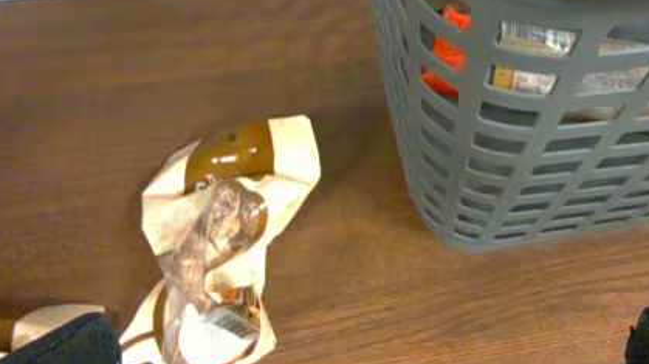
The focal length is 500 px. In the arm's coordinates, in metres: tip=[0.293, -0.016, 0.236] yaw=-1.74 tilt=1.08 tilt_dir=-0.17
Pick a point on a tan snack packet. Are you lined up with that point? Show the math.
Tan snack packet: pixel (231, 186)
Going straight down, the gripper lands: below the picture
Error right in the picture: about -0.100 m
Error up in the picture: about 0.154 m
Picture right, in the arm's axes = (cos(yaw), sin(yaw)) = (cos(-1.74), sin(-1.74)) = (-0.168, -0.986)
Picture up, in the arm's axes = (-sin(yaw), cos(yaw)) = (0.986, -0.168)
Move = error right * picture right + error up * picture up = -0.100 * (-0.168, -0.986) + 0.154 * (0.986, -0.168) = (0.169, 0.073) m
Target = tip + move = (0.293, -0.016) + (0.169, 0.073) = (0.462, 0.057) m
Length of the move = sqrt(0.169^2 + 0.073^2) = 0.184 m
Lined up (within 0.02 m)? 0.184 >= 0.02, so no
